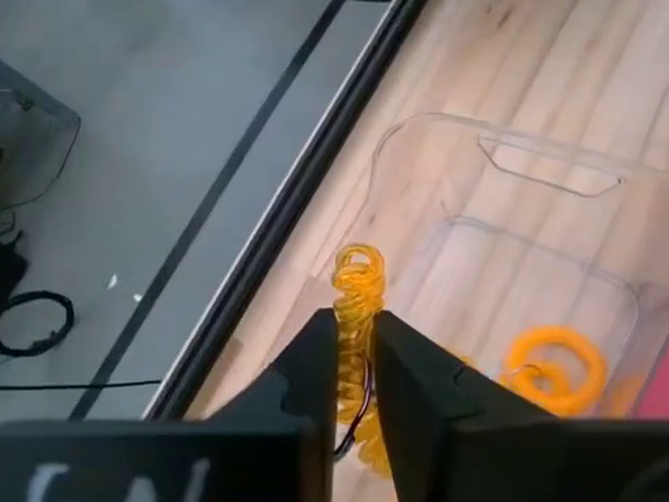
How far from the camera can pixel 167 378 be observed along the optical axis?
373 mm

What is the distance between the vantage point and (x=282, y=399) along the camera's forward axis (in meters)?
0.064

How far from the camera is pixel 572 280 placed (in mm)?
297

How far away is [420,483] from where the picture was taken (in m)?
0.072

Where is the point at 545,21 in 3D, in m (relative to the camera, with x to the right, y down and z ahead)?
(0.178, -0.194, 0.389)

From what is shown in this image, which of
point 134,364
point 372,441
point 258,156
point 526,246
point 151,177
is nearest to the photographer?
point 372,441

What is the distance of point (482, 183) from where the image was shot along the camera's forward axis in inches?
13.82

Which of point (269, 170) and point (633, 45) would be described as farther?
point (269, 170)

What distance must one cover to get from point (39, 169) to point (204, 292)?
58.86 inches

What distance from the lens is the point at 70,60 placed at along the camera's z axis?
2738 millimetres

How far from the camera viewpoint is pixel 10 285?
2.007 m

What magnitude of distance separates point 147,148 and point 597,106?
6.769ft

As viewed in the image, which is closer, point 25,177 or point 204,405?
point 204,405

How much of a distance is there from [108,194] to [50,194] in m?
0.440

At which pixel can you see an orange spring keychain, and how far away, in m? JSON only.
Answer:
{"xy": [356, 285], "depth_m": 0.093}

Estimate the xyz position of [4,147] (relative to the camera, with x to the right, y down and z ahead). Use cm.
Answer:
(-198.9, -62.7, 261.2)

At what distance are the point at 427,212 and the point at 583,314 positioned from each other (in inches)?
5.12

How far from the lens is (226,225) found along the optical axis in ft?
5.556
